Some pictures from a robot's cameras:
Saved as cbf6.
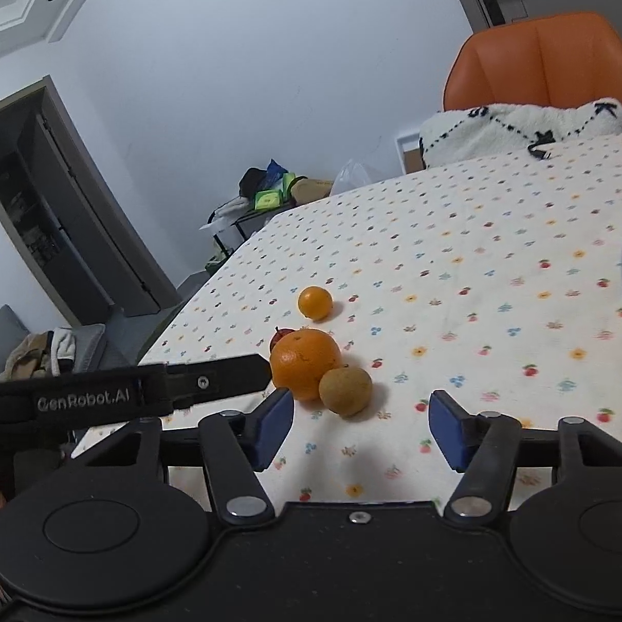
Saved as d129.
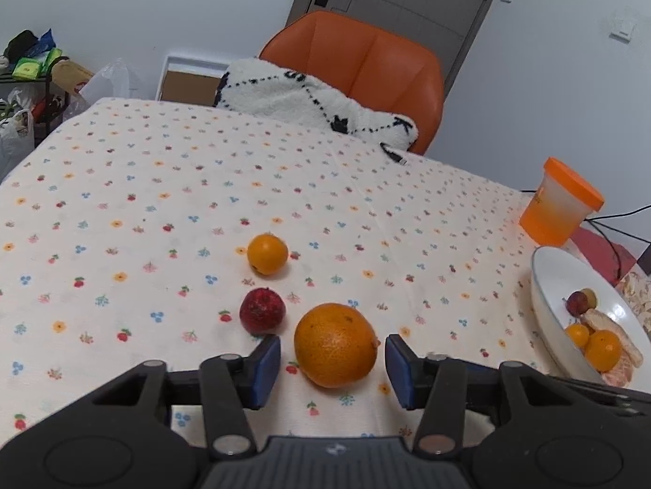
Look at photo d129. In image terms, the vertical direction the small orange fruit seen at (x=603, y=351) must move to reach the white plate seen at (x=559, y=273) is up.
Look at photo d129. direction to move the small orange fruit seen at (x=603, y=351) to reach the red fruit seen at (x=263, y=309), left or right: left
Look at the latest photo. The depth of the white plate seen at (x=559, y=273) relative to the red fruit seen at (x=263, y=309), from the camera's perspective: farther.
